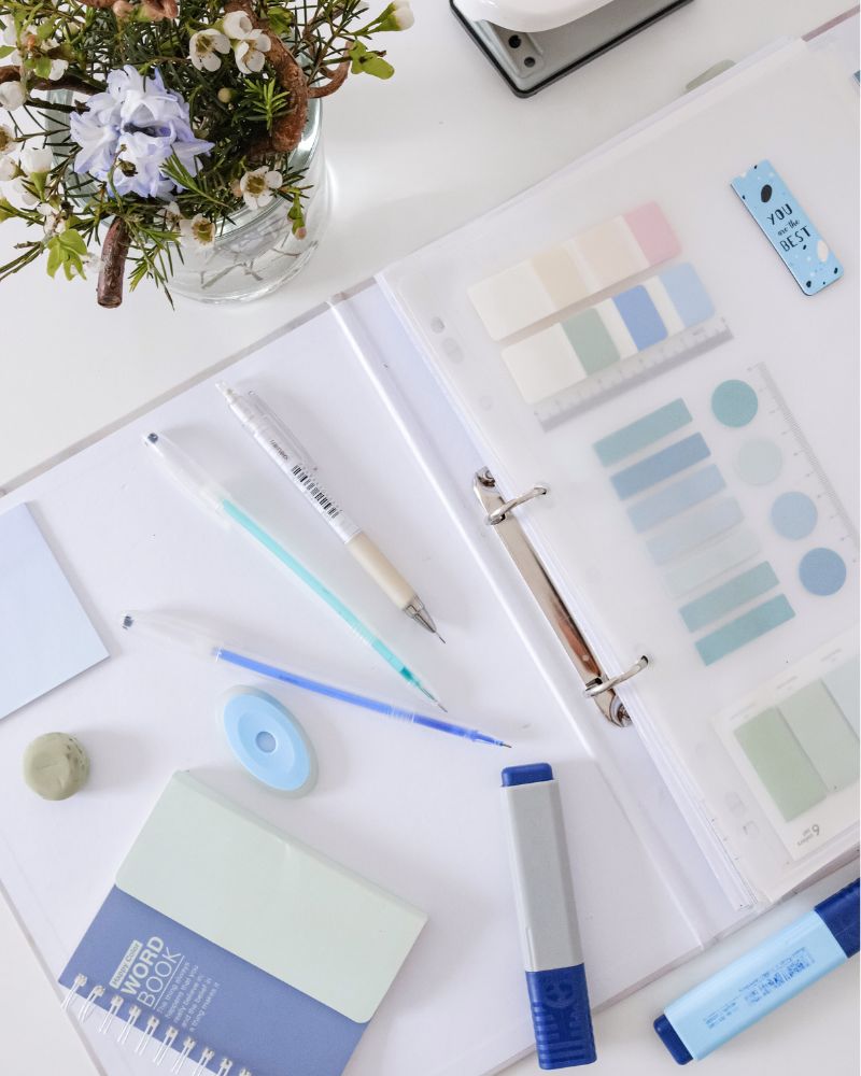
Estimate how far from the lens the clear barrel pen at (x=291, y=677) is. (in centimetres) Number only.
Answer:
58.2
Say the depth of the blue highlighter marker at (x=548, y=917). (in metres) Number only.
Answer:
0.567
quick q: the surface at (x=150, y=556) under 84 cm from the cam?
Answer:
yes
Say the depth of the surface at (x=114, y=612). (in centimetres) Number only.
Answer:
58.7
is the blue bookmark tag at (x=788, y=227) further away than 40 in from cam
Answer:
no
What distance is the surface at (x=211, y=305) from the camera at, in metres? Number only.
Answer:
0.596
